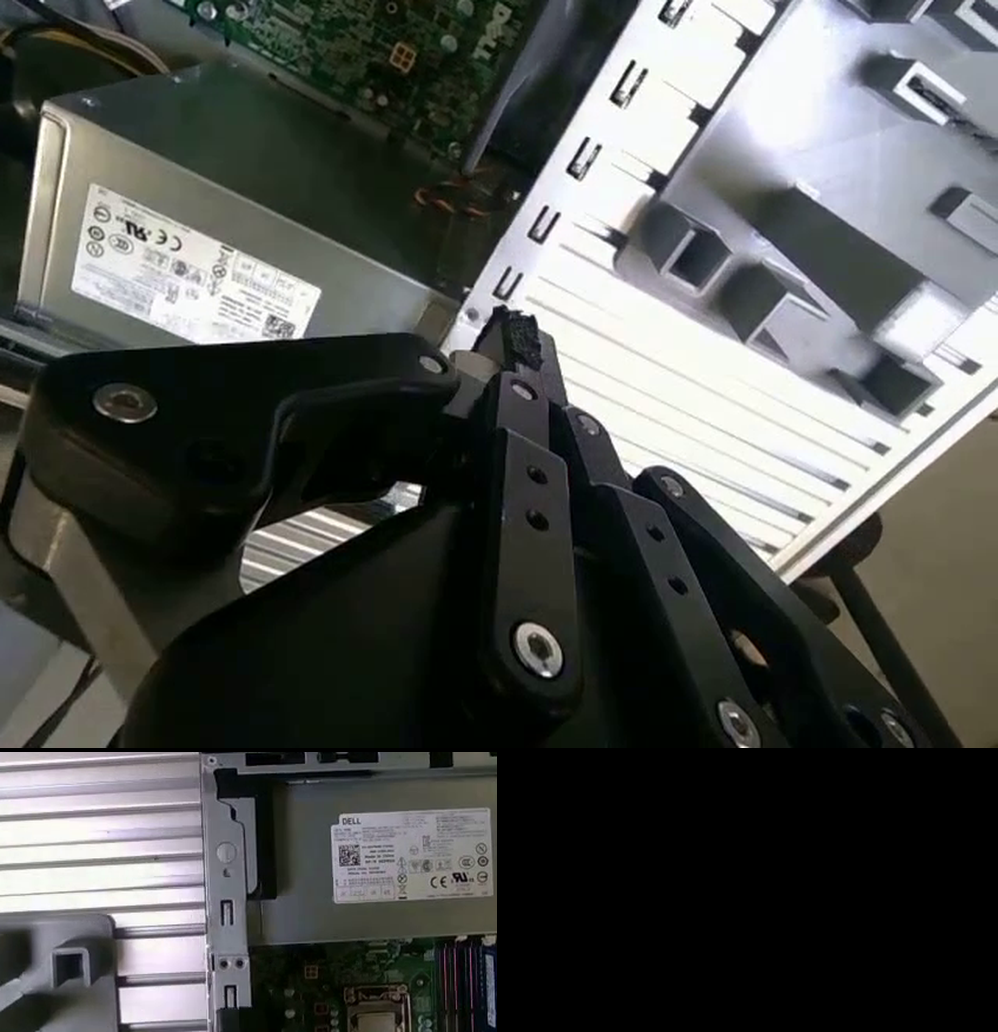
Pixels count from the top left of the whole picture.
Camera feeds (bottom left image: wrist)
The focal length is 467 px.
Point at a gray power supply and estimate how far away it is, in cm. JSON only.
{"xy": [391, 872], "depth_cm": 22.2}
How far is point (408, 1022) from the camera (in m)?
0.365
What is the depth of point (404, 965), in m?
0.368
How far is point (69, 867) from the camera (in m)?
0.378
